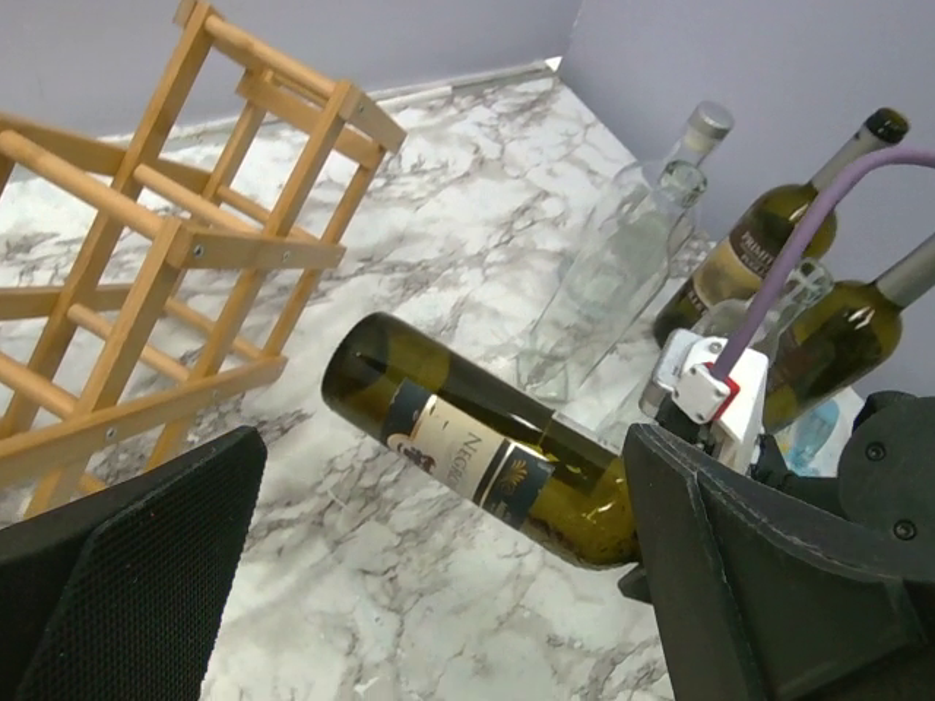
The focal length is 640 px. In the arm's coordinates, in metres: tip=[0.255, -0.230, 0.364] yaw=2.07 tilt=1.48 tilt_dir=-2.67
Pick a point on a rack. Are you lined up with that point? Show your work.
Rack: at (97, 278)
Spot straight below the gripper: (318, 671)
Gap right in the image ≈ -0.184 m
Gap up in the image ≈ 0.221 m
Image right, in the arm's axes = (cos(yaw), sin(yaw)) = (cos(2.07), sin(2.07)) = (-0.479, 0.878)
Image up, in the arm's axes = (-sin(yaw), cos(yaw)) = (-0.878, -0.479)
Move = gap right × image right + gap up × image up = -0.184 × (-0.479, 0.878) + 0.221 × (-0.878, -0.479) = (-0.106, -0.267) m
Goal = tip + move = (0.255, -0.230) + (-0.106, -0.267) = (0.149, -0.497) m
Length of the move = √((-0.106)² + (-0.267)²) = 0.287 m
Lined up (within 0.02 m)? 0.287 ≥ 0.02, so no
